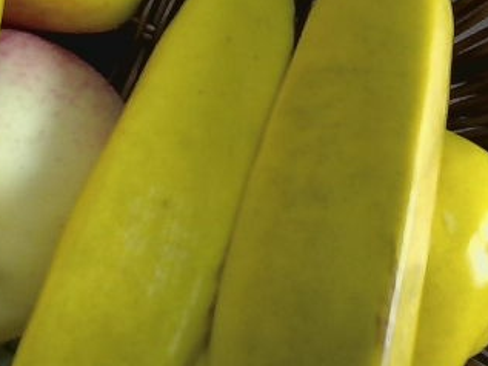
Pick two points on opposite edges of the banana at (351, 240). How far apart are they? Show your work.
Actual span ≈ 3.9 cm
Edges: (237, 224), (427, 251)
Span in pixels = √((427 - 237)² + (251 - 224)²) = 192 px
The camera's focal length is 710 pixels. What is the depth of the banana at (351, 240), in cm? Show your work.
Distance = focal length · actual span / span in pixels = 710 · 3.9 / 192 = 14.4 cm
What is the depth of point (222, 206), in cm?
15.0
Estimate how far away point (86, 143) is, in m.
0.169
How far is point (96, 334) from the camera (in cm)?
14.0
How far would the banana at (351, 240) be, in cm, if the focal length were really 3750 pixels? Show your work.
Distance = focal length · actual span / span in pixels = 3750 · 3.9 / 192 = 76.2 cm
